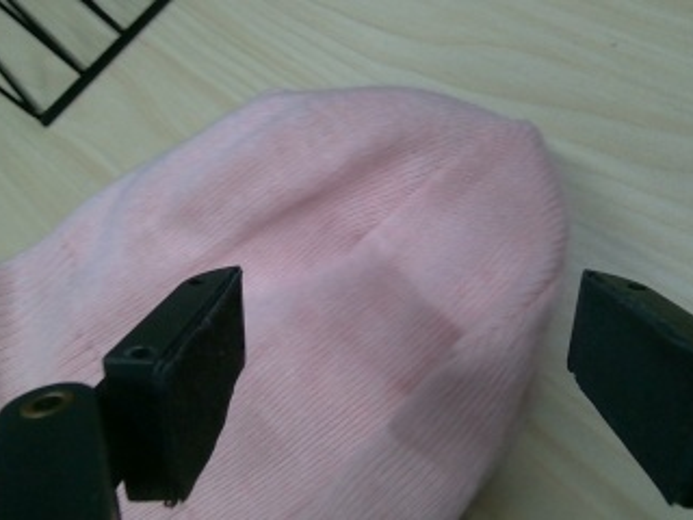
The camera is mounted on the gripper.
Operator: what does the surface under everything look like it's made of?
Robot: light wood or wood-look laminate
Operator: Depth comparison between the spot at [55, 287] and the spot at [304, 122]: which is farther?
Robot: the spot at [55, 287]
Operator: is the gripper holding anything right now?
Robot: no, nothing between its jaws is gripped
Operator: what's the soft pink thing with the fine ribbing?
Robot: it's a piece of pink knit fabric, maybe a hat or some clothing.
Operator: Could you figure out which of the spot at [81, 111] and the hat at [336, 315] is farther away?
Robot: the spot at [81, 111]
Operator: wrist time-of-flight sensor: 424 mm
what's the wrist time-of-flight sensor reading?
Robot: the wrist time-of-flight sensor reads 424 mm.
